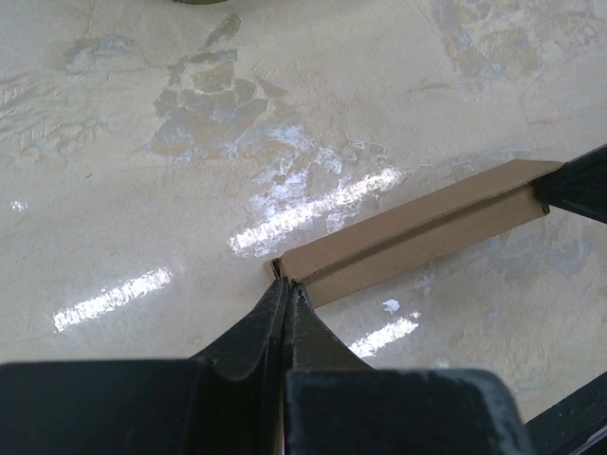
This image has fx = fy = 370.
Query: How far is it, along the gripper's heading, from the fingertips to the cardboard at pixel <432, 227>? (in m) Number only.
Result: 0.026
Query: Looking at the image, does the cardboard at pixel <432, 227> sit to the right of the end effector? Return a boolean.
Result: true
